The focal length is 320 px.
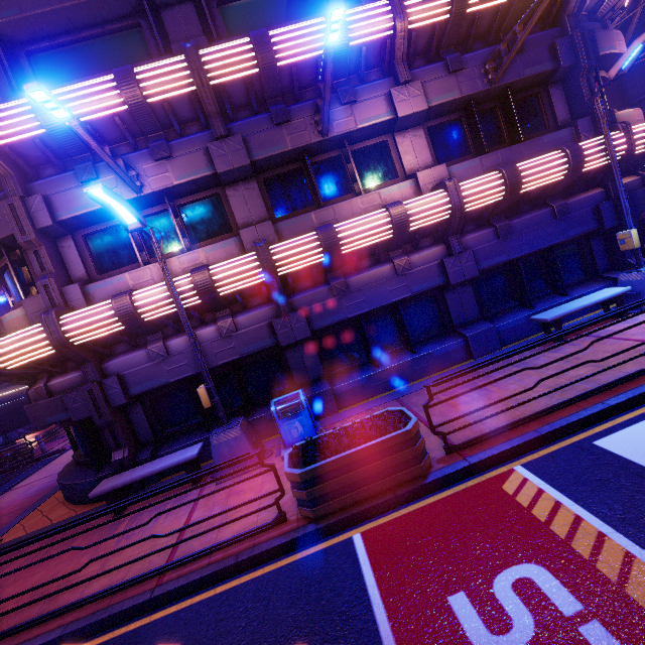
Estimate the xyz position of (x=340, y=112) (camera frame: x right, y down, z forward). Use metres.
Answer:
(0.47, -5.57, 8.55)

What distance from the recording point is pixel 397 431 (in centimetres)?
493

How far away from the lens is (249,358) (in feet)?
30.0

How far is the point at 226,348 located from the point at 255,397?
1835 millimetres

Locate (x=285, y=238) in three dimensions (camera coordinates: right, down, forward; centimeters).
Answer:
(-98, -223, 856)

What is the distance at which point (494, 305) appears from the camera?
10.1m

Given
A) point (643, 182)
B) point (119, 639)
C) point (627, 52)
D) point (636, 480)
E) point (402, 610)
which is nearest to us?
point (402, 610)

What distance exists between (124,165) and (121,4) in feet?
14.5

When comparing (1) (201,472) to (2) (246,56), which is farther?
(2) (246,56)

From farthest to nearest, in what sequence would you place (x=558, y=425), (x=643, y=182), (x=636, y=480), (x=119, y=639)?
1. (x=643, y=182)
2. (x=558, y=425)
3. (x=119, y=639)
4. (x=636, y=480)

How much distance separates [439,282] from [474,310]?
62.3 inches

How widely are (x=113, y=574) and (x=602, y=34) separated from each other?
17431 millimetres

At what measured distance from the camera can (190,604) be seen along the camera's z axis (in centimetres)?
442

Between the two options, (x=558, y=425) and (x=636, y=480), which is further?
(x=558, y=425)

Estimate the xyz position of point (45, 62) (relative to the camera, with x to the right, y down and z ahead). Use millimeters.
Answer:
(-7177, -6733, 8367)

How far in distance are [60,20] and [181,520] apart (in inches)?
473

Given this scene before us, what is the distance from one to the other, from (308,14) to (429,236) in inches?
278

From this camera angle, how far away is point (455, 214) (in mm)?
8172

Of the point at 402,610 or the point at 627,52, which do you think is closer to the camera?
the point at 402,610

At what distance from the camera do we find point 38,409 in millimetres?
8492

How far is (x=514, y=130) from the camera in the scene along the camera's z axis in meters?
9.56

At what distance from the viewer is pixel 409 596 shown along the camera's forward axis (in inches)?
138

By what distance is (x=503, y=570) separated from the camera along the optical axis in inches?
135
